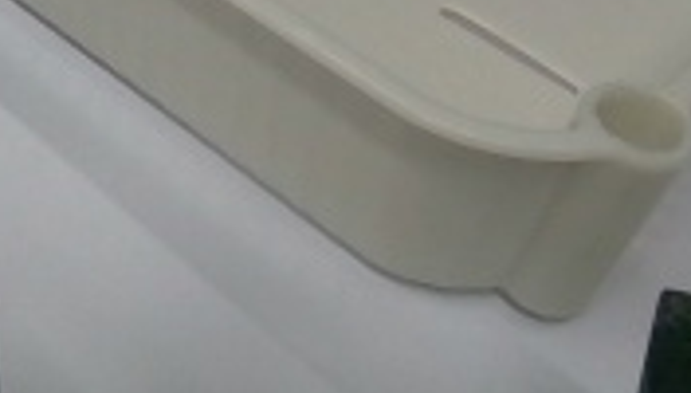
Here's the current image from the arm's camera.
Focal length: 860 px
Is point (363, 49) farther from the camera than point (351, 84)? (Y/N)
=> Y
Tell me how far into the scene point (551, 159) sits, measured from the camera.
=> 4.9 in.
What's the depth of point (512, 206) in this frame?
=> Around 5.3 in.
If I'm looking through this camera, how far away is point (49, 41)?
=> About 7.0 in from the camera.
